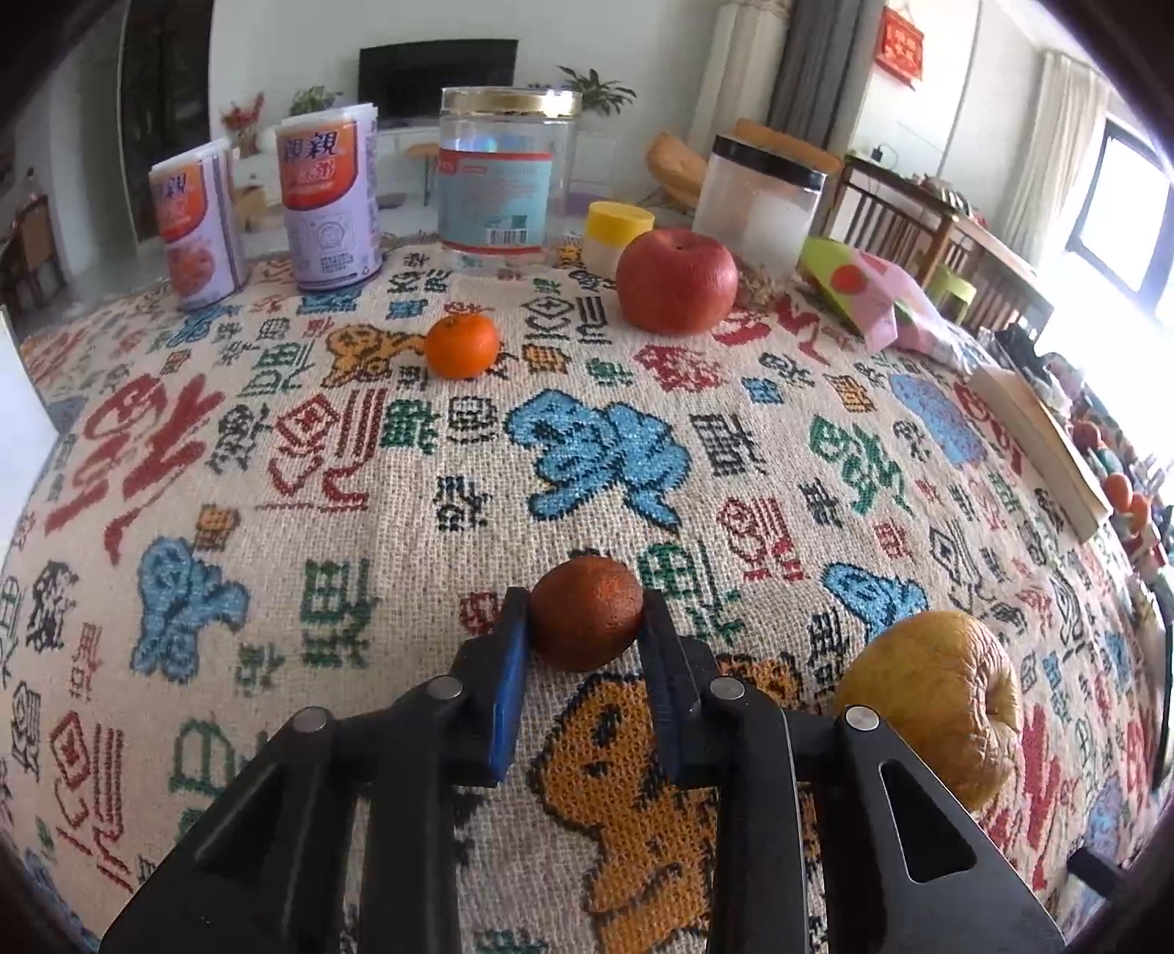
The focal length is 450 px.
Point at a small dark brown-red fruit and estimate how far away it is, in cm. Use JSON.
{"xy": [587, 613], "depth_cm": 10.4}
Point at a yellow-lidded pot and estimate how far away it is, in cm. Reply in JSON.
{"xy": [616, 235], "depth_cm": 26.7}
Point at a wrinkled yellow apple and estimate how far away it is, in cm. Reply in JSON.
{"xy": [928, 708], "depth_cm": 7.7}
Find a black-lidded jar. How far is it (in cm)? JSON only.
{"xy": [759, 201], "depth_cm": 24.6}
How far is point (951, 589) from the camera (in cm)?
15.8
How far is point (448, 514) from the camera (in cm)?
15.2
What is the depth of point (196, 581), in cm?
11.5
